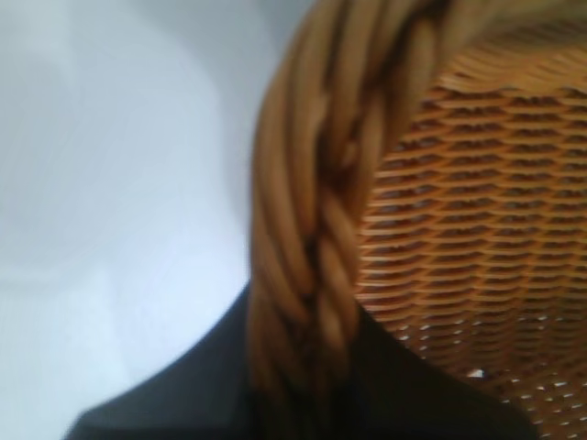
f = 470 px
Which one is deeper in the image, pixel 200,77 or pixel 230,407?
Pixel 200,77.
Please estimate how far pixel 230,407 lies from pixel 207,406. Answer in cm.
0.3 cm.
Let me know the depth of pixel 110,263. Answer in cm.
24.0 cm.
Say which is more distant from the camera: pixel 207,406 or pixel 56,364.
Pixel 56,364.
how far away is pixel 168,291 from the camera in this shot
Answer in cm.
25.4 cm.
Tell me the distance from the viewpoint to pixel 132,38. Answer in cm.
20.7 cm.
